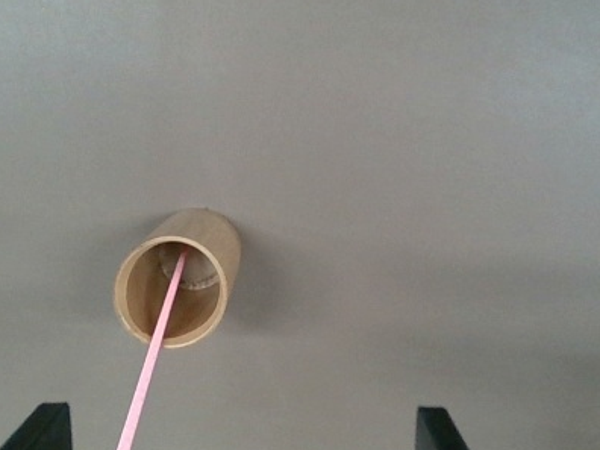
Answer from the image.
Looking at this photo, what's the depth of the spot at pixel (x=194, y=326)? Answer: about 43.1 centimetres
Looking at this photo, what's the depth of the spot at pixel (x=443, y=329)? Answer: about 55.1 centimetres
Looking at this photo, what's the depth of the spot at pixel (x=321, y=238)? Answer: about 53.2 centimetres
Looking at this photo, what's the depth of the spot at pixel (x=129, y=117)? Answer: about 50.8 centimetres
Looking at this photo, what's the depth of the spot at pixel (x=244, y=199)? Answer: about 52.4 centimetres
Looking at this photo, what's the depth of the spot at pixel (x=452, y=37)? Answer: about 50.0 centimetres
